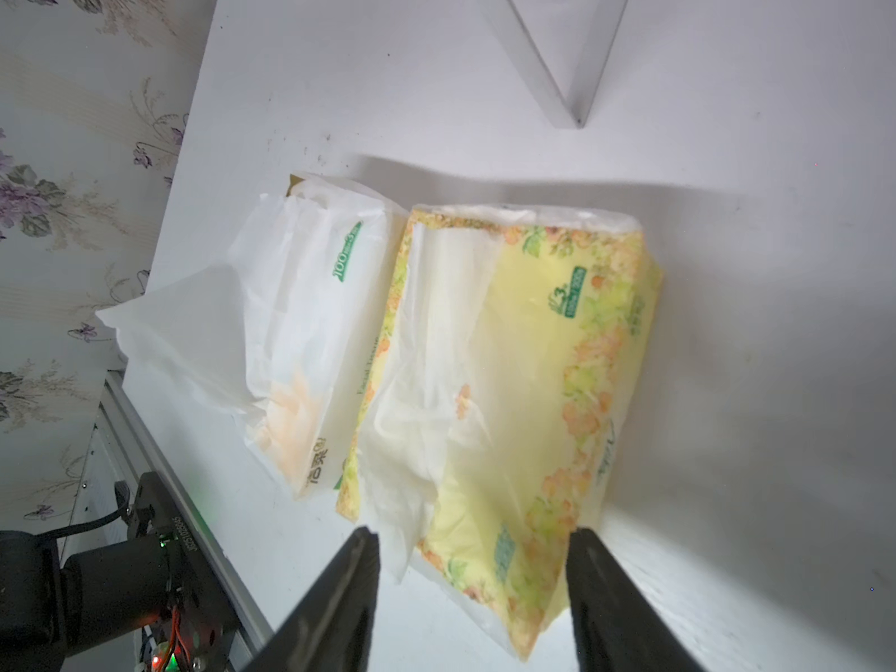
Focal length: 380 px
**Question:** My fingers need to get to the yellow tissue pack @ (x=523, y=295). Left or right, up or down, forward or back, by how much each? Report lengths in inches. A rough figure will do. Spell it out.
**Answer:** Right: one inch, up: two inches and forward: two inches

